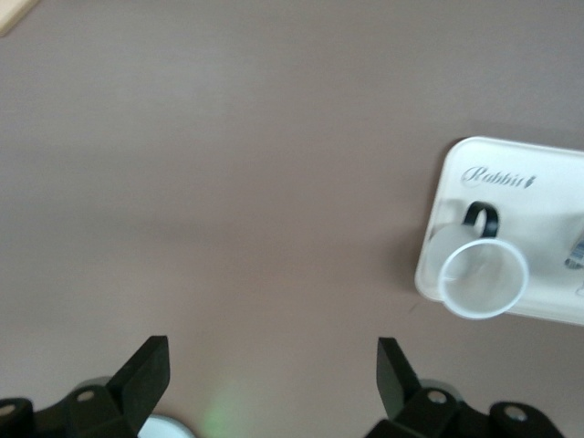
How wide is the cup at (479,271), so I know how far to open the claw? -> About 9.2 cm
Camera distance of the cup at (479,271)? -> About 47.1 cm
